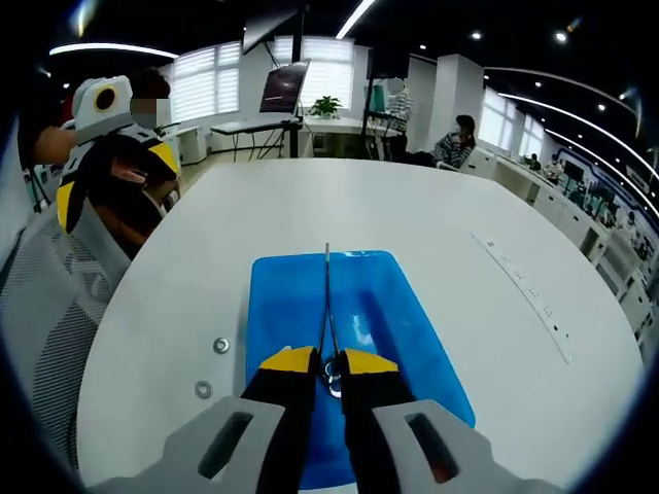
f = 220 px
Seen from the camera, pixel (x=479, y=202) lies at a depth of 50cm.
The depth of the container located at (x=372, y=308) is 20cm.
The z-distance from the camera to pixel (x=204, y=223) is 31cm.
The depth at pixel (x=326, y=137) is 300cm.
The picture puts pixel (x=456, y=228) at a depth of 36cm.
